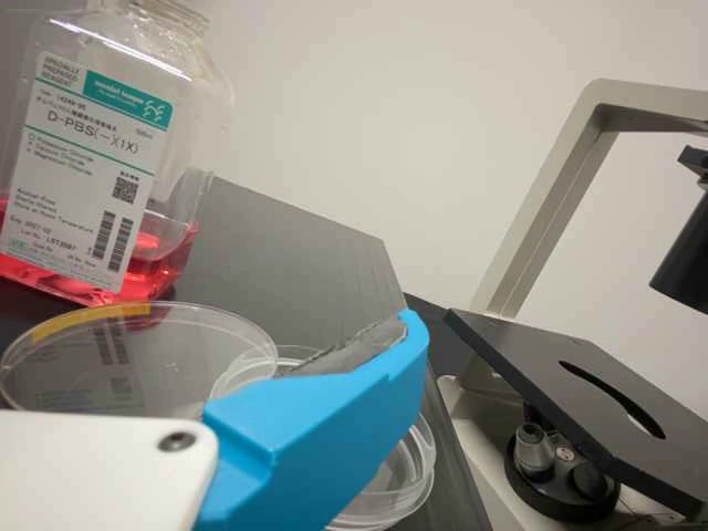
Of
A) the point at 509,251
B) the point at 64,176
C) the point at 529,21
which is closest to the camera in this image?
the point at 64,176

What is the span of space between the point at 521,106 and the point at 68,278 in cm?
67.0

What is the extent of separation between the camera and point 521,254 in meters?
0.308

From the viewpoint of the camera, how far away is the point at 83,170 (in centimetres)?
20.1

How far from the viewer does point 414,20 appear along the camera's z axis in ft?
2.375

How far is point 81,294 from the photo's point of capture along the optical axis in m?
0.212

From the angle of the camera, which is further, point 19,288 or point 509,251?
point 509,251

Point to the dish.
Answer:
(382, 481)

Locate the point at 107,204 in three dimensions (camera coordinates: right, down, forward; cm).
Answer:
(-10.5, -2.6, 20.6)

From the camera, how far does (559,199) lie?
0.297m

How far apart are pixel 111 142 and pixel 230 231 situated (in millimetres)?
151

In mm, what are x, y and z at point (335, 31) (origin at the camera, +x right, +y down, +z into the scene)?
(-29, -360, 749)

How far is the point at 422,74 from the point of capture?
0.736 m

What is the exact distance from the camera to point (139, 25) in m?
0.188

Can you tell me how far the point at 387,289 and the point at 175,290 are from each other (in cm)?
16.2

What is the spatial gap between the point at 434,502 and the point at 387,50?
69.9 cm

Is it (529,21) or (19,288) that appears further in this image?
(529,21)

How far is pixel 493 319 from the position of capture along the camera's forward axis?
30.8cm

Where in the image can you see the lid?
(133,356)
